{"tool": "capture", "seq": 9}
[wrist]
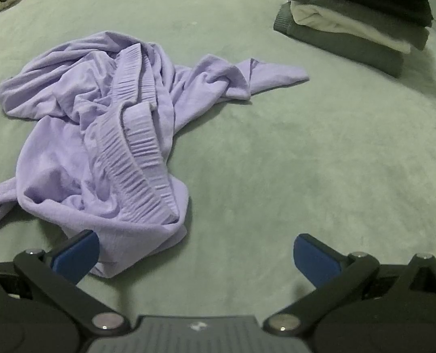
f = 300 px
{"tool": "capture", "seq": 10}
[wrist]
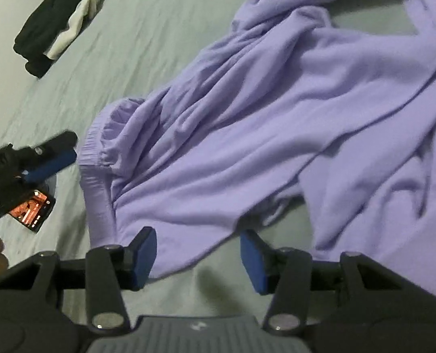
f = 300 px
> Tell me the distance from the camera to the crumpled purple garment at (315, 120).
about 16.7 centimeters
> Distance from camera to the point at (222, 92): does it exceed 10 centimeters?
yes
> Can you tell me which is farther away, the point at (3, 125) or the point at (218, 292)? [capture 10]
the point at (3, 125)
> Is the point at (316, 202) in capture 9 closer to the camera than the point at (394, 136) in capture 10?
no
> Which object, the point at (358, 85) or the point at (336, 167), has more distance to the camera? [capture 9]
the point at (358, 85)
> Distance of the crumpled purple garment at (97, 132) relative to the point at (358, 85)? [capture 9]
about 30.7 centimeters
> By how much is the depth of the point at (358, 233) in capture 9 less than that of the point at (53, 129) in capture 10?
30.1 centimeters
